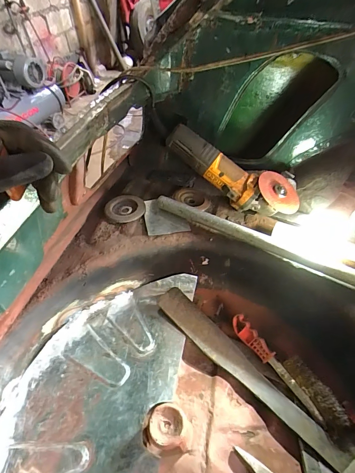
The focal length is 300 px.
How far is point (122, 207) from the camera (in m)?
0.636
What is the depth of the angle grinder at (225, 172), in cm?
61.1
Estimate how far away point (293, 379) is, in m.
0.500
